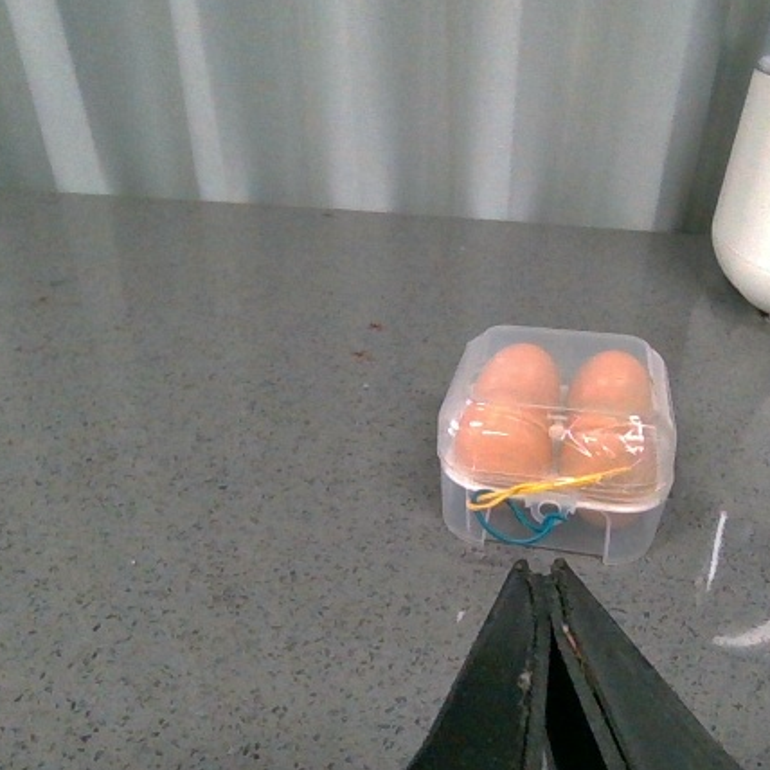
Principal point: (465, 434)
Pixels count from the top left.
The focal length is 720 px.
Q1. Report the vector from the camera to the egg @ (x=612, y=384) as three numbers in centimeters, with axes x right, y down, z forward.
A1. (6.6, -2.3, 32.2)

